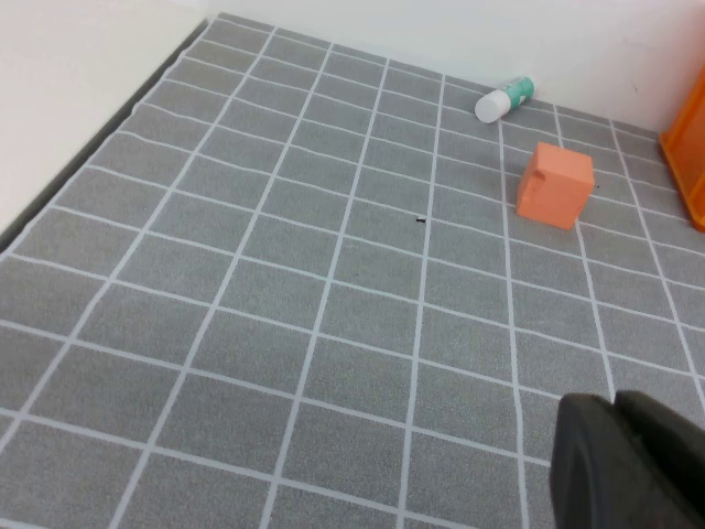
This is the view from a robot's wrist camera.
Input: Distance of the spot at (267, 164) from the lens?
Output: About 423 millimetres.
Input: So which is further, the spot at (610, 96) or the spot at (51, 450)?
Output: I think the spot at (610, 96).
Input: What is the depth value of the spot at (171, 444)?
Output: That's 257 millimetres.
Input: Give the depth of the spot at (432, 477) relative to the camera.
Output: 270 millimetres or so.
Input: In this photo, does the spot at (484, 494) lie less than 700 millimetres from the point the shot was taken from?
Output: Yes
